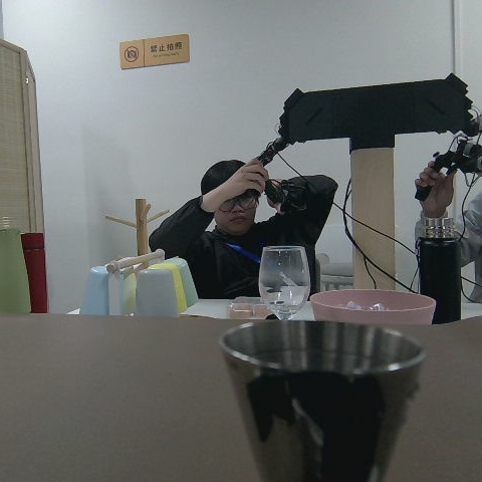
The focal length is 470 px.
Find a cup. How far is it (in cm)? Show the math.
Position in the image: (324, 389)
Opposite edges: (238, 401), (409, 401)
Size in pixels = 409 - 238 = 171 px
Physical size ≈ 3.6 cm
Distance = focal length × physical size / size in pixels = 470 × 3.6 / 171 = 9.9 cm
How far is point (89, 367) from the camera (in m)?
0.464
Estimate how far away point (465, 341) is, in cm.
49.9
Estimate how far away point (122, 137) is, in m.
2.641
